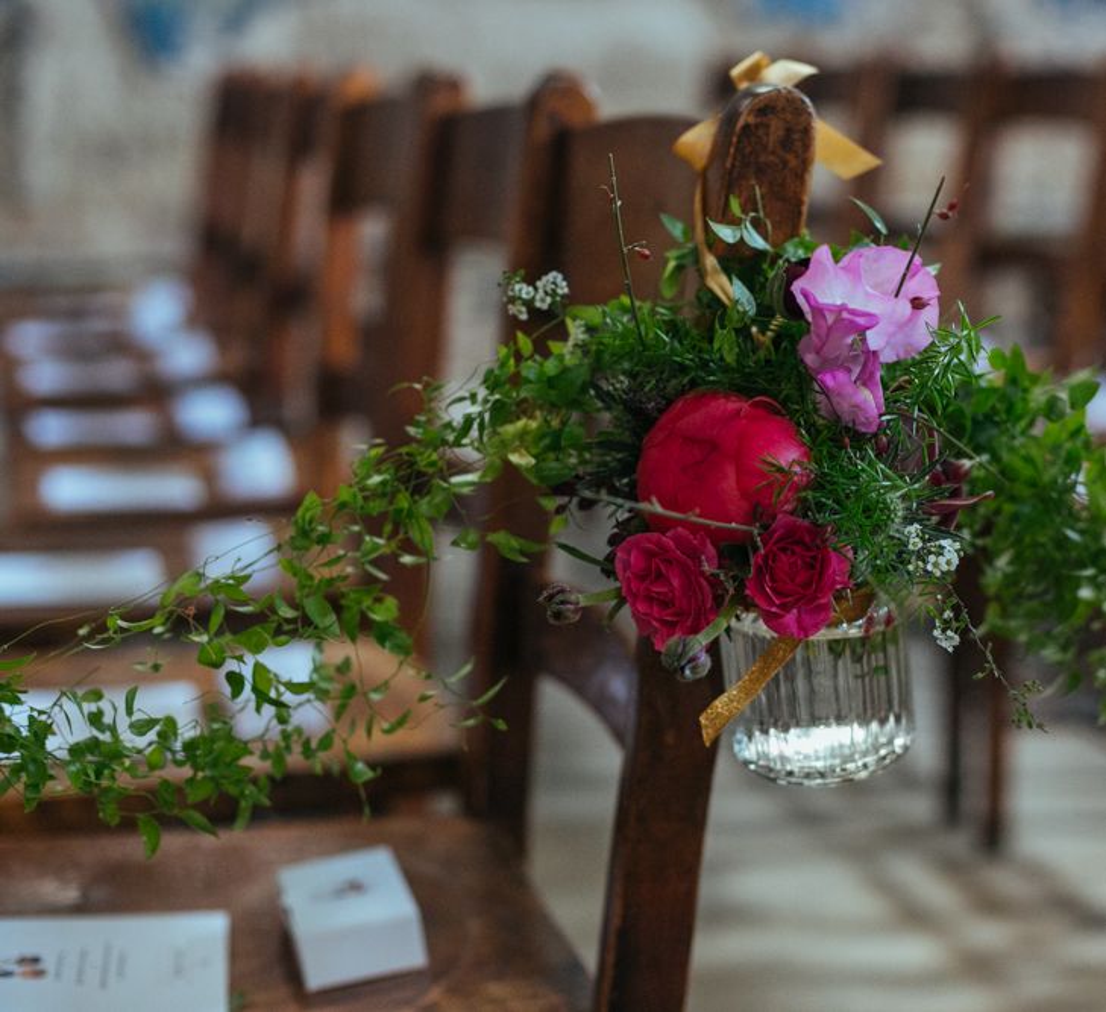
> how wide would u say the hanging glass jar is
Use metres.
Approx. 0.08 meters.
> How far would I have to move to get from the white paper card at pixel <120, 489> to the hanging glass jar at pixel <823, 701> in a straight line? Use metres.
Approx. 1.27 meters.
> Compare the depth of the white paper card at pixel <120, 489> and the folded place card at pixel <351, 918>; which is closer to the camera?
The folded place card.
